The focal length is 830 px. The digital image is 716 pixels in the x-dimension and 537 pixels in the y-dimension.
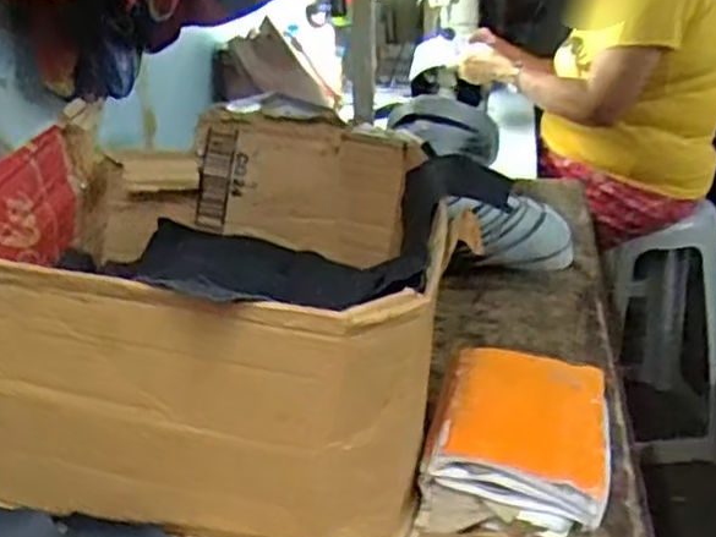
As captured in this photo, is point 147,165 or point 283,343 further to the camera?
point 147,165

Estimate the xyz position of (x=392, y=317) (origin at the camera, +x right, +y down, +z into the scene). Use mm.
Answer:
(21, 30, 522)

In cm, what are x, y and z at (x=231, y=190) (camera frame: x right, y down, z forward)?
(-13.9, -8.6, 90.7)

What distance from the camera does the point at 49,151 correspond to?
2.430 feet

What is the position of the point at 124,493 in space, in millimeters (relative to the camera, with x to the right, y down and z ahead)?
(-174, 168, 602)

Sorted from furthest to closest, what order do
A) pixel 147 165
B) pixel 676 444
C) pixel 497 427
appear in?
pixel 676 444
pixel 147 165
pixel 497 427

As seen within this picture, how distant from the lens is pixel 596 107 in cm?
172.9

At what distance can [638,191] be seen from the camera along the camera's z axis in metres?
1.698

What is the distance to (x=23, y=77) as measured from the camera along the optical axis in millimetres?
846

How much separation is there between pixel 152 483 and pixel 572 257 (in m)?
0.688

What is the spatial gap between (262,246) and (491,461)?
28.4cm

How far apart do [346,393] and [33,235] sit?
1.136 feet

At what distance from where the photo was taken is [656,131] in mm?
1621

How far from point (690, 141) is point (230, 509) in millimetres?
1392

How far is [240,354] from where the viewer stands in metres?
0.526

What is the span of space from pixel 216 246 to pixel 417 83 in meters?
1.162

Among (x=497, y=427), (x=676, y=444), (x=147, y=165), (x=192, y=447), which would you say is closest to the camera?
(x=192, y=447)

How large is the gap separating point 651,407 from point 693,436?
11.1cm

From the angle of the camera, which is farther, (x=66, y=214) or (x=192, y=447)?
(x=66, y=214)

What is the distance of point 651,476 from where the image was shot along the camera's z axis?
193.3 centimetres

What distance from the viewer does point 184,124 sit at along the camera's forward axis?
1574 millimetres

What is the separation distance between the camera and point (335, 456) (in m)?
0.564

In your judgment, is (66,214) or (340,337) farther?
(66,214)
